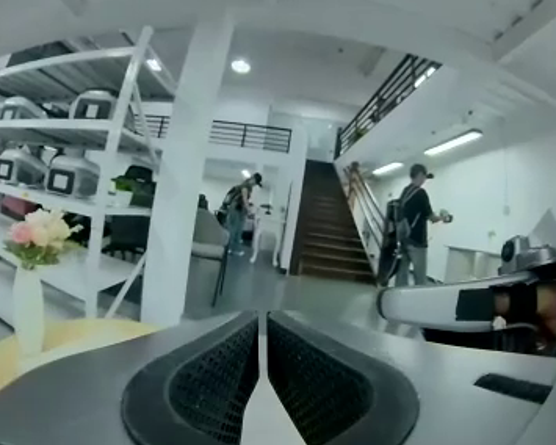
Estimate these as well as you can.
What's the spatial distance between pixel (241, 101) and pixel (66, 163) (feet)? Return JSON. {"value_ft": 22.1}
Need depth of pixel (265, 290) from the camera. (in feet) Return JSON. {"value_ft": 8.6}
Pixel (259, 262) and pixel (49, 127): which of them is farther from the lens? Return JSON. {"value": "pixel (259, 262)"}
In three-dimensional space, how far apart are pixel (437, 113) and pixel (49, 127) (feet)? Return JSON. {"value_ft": 13.8}
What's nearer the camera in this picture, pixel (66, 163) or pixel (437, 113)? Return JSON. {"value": "pixel (66, 163)"}
